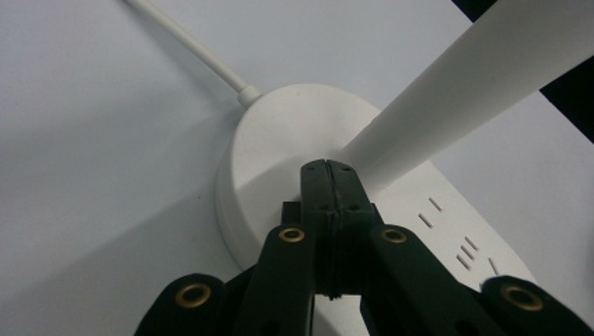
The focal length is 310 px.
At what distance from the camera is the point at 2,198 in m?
0.10

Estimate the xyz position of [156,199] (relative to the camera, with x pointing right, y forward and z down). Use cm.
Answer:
(-5.5, 11.9, 1.2)

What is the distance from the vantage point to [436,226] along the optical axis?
135 millimetres

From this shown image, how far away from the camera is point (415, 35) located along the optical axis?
0.954 feet

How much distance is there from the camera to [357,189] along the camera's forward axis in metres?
0.08

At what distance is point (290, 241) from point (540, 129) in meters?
0.36

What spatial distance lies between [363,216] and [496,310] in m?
0.03

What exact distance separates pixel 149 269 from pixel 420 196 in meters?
0.12

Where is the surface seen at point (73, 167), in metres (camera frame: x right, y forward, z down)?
(-0.083, 0.111, 0.000)

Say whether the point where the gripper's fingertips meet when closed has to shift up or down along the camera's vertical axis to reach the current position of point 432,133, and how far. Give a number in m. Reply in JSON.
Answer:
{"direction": "up", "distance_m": 0.017}

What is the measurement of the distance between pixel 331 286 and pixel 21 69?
0.14m

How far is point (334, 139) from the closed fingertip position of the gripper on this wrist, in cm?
2.9

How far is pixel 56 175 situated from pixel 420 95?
12.5cm

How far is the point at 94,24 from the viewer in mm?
145

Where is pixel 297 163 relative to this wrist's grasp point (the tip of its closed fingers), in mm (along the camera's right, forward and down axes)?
(-9, 4, -9)

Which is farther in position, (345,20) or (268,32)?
(345,20)

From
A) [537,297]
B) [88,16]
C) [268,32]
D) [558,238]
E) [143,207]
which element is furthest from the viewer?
[558,238]

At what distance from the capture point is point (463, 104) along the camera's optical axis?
7.7 centimetres

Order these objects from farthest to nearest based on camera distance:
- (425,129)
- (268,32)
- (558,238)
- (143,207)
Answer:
(558,238) → (268,32) → (143,207) → (425,129)

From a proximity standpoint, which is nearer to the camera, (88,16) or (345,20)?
(88,16)

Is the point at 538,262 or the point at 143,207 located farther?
the point at 538,262

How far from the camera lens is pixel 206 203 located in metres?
0.13

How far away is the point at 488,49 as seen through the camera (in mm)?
68

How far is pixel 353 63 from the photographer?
22.4 centimetres

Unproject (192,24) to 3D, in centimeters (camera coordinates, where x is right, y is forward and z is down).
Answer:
(-6.0, 17.3, -8.2)

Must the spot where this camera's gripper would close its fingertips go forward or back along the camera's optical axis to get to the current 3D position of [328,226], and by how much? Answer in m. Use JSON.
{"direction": "back", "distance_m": 0.038}

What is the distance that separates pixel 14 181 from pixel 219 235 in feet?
0.23
